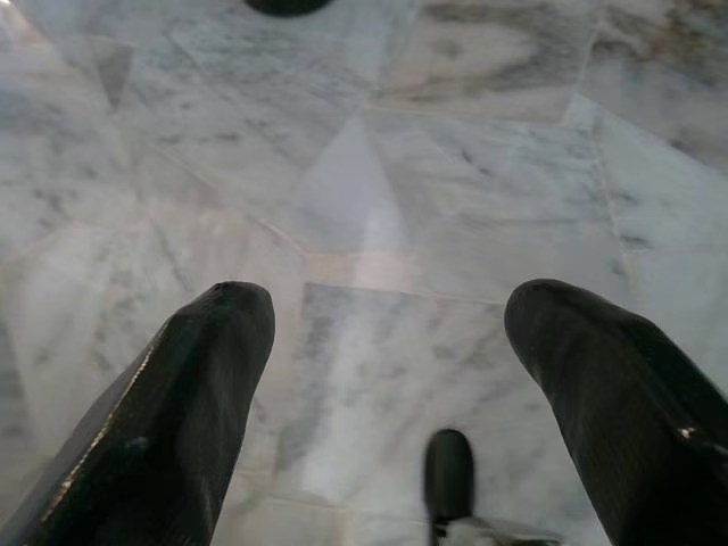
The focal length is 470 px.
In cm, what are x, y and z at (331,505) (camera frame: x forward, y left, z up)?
(64.1, 5.3, -32.7)

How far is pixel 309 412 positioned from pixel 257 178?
40.7cm

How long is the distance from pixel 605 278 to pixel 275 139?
0.60m

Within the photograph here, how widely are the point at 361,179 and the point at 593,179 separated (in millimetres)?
391

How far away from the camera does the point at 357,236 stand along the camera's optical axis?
74.8cm

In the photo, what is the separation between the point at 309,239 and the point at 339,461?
0.34 metres

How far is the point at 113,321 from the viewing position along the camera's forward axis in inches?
29.49

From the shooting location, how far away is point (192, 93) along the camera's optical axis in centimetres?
87.4

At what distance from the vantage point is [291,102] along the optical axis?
0.86 meters

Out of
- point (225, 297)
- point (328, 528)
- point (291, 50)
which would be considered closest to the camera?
point (225, 297)

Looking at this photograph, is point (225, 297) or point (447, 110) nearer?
point (225, 297)

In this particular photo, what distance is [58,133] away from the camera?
2.857 ft

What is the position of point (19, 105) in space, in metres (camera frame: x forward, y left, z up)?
(0.889, 0.677, 0.322)

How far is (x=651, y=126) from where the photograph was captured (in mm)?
825

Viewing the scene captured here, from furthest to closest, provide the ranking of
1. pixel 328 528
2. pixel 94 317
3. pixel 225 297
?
1. pixel 94 317
2. pixel 328 528
3. pixel 225 297

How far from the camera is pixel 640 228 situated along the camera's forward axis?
0.74m

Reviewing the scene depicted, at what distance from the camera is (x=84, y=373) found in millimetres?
732

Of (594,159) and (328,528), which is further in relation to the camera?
(594,159)

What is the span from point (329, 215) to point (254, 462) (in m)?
0.39

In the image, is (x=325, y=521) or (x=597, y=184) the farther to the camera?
(x=597, y=184)

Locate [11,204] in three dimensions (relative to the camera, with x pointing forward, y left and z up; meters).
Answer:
(0.846, 0.659, 0.124)

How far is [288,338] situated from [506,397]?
33.3 centimetres

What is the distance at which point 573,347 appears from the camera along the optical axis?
80 mm
